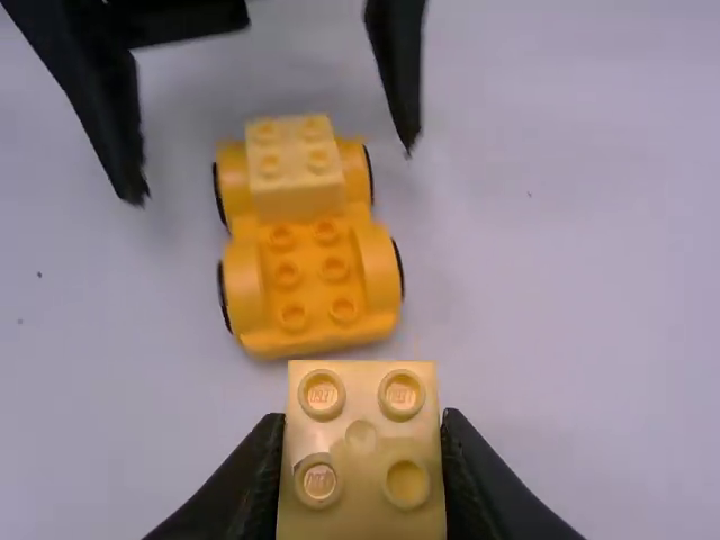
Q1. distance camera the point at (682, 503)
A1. 138 millimeters.

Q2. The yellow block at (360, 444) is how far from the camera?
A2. 86 millimeters.

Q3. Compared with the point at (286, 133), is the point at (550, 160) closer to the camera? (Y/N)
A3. N.

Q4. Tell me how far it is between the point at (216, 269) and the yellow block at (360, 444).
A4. 111 millimeters.

